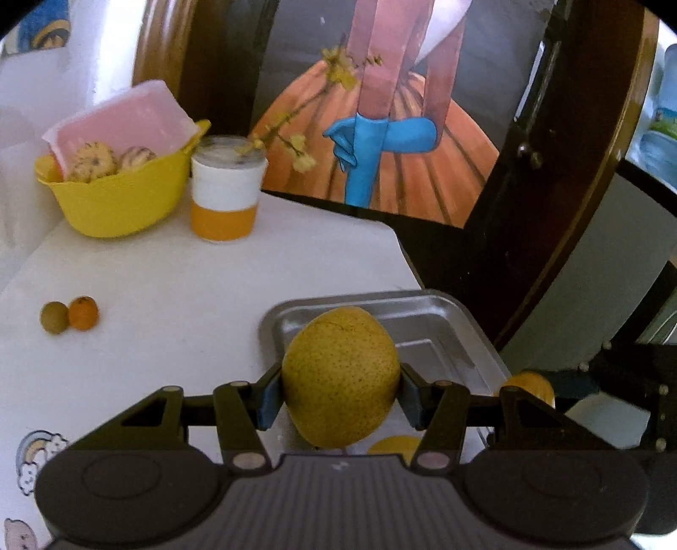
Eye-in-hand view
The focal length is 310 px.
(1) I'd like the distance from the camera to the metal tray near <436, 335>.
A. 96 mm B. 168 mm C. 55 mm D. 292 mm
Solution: D
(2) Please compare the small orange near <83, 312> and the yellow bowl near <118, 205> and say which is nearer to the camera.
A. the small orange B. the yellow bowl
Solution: A
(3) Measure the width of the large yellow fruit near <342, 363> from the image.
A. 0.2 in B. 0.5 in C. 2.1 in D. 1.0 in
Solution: C
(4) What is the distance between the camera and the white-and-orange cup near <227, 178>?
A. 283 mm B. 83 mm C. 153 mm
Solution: A
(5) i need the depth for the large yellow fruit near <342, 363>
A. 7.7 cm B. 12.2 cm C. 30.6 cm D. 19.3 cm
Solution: B
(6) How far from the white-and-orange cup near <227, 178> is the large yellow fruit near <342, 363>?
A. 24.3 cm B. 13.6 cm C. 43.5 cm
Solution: A
